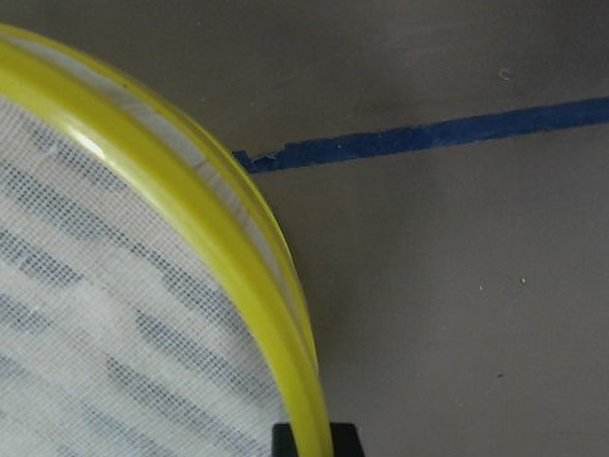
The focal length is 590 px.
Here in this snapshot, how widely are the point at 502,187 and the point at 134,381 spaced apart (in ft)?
0.546

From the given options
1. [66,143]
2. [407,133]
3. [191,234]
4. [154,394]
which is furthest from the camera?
[407,133]

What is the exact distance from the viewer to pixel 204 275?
0.149 m

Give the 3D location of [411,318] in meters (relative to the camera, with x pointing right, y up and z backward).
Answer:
(0.046, -0.039, -0.257)

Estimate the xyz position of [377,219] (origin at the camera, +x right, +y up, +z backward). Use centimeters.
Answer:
(3.0, 0.4, -24.8)

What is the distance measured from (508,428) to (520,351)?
37mm

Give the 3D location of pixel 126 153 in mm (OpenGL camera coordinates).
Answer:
(-35, 15, -113)

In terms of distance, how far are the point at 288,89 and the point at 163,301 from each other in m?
0.116

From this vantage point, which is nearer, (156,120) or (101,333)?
(156,120)

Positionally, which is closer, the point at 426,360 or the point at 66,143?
the point at 66,143

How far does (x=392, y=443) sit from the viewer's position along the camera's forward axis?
0.269 m

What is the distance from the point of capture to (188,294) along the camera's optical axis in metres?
0.152

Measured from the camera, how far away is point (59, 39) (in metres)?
0.229

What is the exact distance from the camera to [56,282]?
15.5 centimetres

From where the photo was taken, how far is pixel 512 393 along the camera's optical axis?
0.874 ft

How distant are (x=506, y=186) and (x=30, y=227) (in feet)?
0.603

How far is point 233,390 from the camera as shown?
0.159 metres

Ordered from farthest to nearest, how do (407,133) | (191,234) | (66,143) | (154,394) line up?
(407,133)
(154,394)
(66,143)
(191,234)

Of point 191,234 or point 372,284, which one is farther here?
point 372,284

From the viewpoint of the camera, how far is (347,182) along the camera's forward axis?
0.802 ft

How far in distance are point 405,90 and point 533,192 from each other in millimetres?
68

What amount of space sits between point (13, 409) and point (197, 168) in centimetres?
9.8

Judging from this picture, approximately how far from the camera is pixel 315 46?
0.234 m
